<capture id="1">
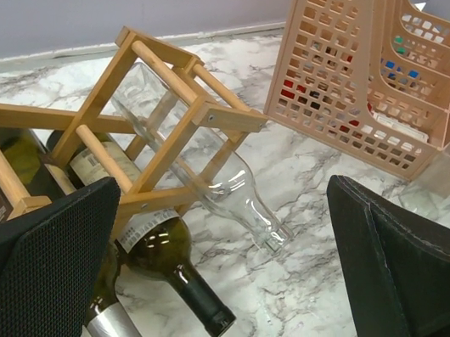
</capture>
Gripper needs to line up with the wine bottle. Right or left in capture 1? left
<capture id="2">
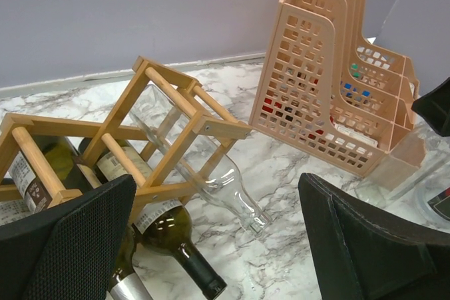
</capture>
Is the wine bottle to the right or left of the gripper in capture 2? left
